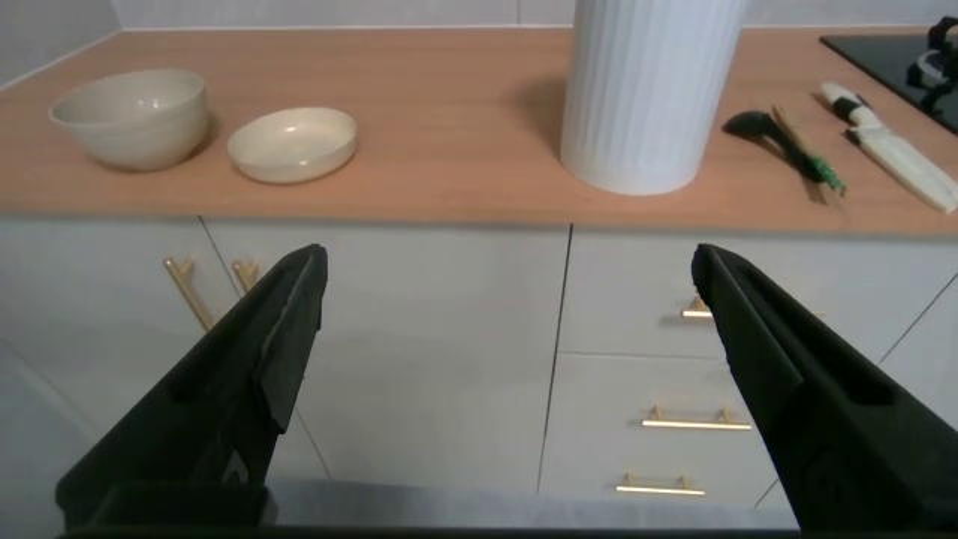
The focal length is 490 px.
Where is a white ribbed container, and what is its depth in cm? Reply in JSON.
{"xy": [653, 51], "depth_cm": 35.8}
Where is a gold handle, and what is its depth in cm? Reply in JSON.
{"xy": [181, 270], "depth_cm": 51.7}
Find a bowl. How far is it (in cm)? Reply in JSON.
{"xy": [121, 107], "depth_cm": 51.9}
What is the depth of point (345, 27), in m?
0.845
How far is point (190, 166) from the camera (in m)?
0.493
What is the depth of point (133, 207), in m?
0.454
